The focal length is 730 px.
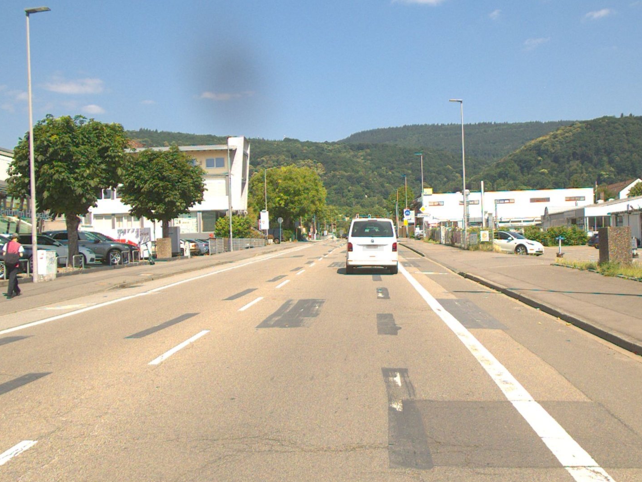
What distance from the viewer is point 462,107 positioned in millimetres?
46203

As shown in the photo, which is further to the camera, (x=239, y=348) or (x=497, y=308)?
(x=497, y=308)

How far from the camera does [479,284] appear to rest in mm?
21466

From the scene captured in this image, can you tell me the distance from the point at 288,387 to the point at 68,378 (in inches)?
105

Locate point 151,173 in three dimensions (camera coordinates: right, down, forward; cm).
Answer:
(-1018, -390, 4451)

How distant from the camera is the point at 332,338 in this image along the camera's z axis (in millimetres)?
10467

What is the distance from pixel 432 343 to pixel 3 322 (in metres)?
10.5

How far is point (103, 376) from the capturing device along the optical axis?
8.25m

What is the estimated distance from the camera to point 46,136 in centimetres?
3069

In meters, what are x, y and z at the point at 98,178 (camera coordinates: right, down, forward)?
(-9.44, -2.53, 31.56)

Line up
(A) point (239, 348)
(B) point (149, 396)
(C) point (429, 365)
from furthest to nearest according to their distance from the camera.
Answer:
1. (A) point (239, 348)
2. (C) point (429, 365)
3. (B) point (149, 396)

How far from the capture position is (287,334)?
11032 millimetres

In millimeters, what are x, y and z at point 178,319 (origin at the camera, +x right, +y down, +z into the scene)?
(-2650, 1404, 13809)

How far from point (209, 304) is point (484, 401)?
35.3 feet

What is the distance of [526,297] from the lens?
15.8 metres

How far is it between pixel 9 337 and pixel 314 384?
295 inches

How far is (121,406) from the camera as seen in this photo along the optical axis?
6732 mm

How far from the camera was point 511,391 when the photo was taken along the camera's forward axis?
701 centimetres

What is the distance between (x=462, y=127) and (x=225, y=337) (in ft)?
124

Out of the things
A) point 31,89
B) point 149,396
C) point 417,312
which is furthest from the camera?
point 31,89

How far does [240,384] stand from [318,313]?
21.0ft

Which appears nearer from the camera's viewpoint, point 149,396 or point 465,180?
point 149,396

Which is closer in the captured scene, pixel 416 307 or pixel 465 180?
pixel 416 307
